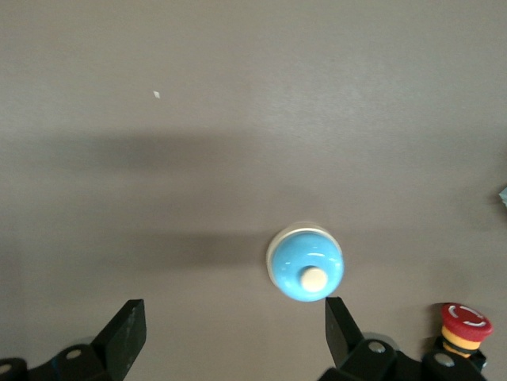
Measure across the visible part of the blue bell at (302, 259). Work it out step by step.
True size ~ 6.4 cm
Opposite edges: (277, 234), (333, 290)
Size in pixels = sqrt((333 - 277)**2 + (290 - 234)**2) = 79 px
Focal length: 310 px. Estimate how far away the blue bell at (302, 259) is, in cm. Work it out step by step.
Distance from the camera = focal length * true size / size in pixels = 310 * 6.4 / 79 = 25.1 cm
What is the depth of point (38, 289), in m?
0.27
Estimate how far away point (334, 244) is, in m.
0.25
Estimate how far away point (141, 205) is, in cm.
25.6
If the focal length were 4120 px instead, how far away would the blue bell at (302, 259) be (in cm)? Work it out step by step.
Distance from the camera = focal length * true size / size in pixels = 4120 * 6.4 / 79 = 333.8 cm
